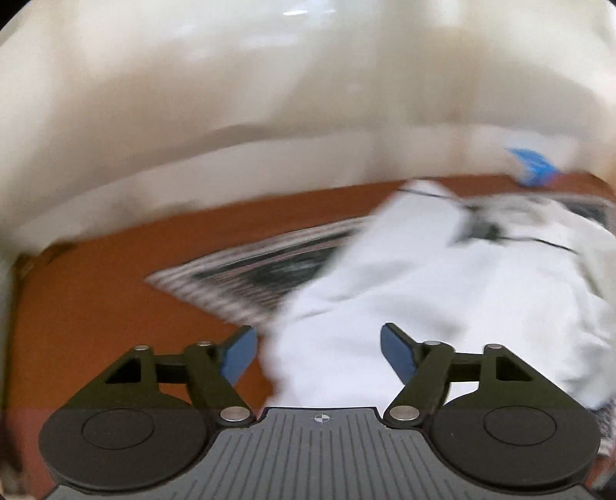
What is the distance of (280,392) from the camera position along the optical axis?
11.62 inches

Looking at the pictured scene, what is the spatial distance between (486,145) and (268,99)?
466 millimetres

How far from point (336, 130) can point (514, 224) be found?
14.43 inches

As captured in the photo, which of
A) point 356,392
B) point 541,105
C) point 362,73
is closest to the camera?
point 356,392

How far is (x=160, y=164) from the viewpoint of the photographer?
1.238 ft

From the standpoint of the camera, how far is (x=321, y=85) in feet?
1.157

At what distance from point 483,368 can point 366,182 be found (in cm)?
47.4

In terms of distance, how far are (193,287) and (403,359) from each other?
1.146 feet

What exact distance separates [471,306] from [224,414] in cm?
35.5

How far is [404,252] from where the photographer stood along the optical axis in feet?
1.285

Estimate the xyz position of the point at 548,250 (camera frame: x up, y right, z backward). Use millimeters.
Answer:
(19, 413, -400)

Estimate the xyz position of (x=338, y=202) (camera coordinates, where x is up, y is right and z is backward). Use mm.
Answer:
(104, 32, -496)

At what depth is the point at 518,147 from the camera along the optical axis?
0.534 metres

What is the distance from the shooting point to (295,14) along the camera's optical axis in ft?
0.851

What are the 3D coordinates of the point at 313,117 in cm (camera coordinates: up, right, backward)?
(21.5, -1.0, -39.0)

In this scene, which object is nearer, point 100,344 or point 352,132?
point 100,344

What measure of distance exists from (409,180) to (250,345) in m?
0.500

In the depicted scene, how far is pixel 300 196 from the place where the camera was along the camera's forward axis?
507 mm

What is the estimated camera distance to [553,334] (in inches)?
12.07

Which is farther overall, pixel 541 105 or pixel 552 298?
pixel 541 105

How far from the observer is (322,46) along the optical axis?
0.304m

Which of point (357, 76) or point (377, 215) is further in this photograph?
point (377, 215)

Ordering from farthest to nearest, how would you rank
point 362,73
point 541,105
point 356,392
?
point 541,105, point 362,73, point 356,392
